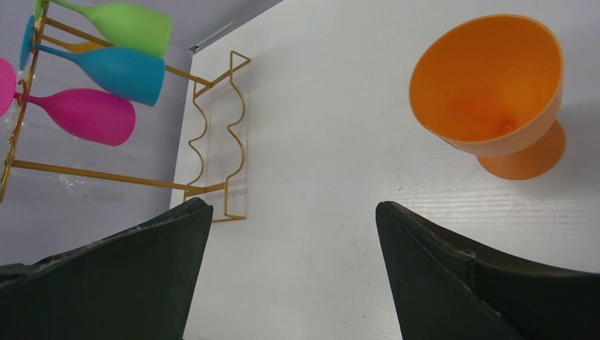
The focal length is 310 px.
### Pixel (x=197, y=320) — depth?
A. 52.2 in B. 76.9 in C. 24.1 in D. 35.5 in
C. 24.1 in

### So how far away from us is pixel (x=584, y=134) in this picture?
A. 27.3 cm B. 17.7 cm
A. 27.3 cm

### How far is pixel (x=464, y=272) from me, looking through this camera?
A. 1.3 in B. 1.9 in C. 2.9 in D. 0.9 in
C. 2.9 in

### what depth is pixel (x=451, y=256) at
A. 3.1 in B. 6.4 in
A. 3.1 in

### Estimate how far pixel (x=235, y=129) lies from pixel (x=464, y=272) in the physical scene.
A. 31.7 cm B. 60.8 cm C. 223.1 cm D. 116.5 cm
B. 60.8 cm

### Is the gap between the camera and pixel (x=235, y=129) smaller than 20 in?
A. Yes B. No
B. No

